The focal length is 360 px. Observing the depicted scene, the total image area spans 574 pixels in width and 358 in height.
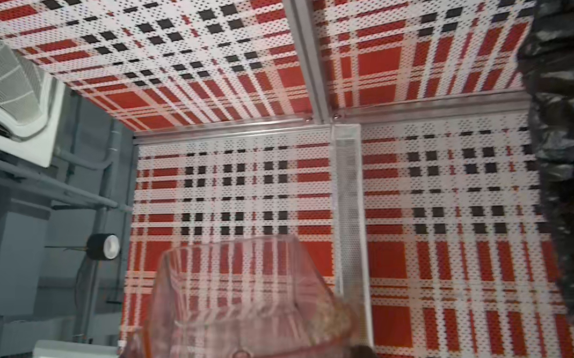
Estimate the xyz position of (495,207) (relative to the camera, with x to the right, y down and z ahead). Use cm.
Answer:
(39.1, 5.0, 74.9)

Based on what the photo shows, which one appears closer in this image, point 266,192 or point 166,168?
point 266,192

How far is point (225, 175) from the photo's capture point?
0.878 metres

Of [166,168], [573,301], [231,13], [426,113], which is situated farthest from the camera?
[166,168]

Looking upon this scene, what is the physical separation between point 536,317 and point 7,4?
968mm

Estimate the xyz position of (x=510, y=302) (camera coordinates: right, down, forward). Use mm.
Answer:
(392, 206, 706)

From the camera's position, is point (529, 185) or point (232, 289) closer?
point (232, 289)

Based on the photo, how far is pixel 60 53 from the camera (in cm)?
57.0

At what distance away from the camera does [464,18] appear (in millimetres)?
570

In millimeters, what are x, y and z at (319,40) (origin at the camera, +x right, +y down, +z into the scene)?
(49, -210, 595)

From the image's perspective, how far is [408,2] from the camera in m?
0.533

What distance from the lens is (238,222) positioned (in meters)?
0.841

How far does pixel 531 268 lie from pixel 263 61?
23.32 inches

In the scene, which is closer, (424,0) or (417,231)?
(424,0)

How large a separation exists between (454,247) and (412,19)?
16.24 inches

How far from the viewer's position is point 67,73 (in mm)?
635

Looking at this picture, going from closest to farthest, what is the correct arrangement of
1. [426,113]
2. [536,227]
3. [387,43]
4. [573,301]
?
[573,301] → [387,43] → [536,227] → [426,113]

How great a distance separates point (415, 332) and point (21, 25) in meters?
0.835

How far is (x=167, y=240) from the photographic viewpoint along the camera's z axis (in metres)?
0.863

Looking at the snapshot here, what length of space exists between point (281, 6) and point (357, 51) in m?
0.172

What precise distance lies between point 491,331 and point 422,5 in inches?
21.18

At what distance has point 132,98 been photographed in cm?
73.3

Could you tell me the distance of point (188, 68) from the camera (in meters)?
0.636
